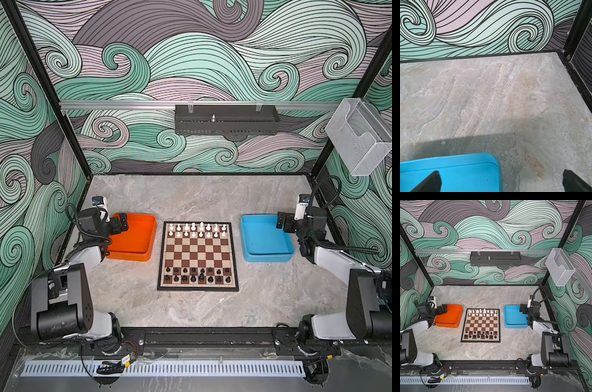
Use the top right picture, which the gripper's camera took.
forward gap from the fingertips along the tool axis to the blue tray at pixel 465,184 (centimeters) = 6.2
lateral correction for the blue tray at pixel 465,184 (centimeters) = left by 5.5
